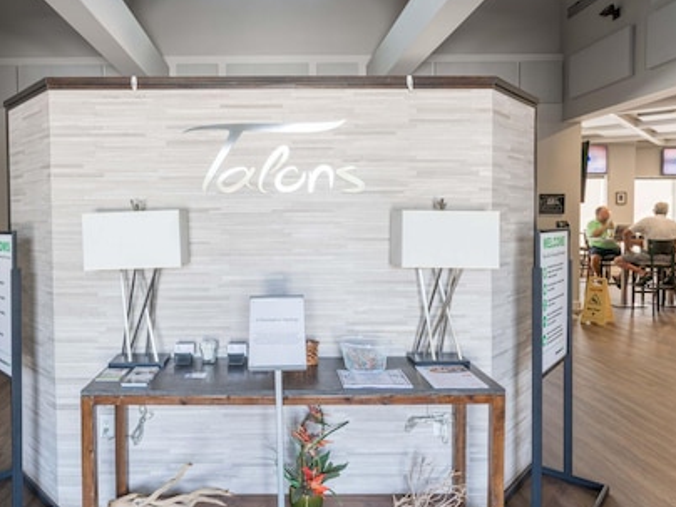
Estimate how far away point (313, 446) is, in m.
2.19
